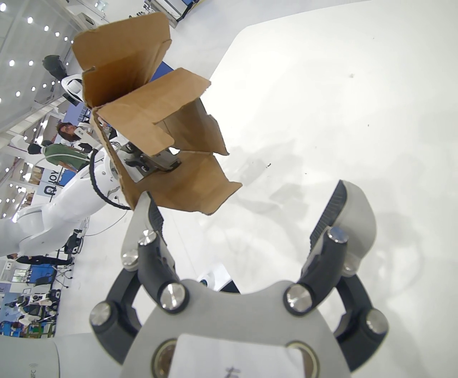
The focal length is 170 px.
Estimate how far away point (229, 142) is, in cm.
44.3
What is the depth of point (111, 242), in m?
2.852
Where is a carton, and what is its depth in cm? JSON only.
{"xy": [162, 113], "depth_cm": 10.9}
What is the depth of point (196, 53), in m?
3.030
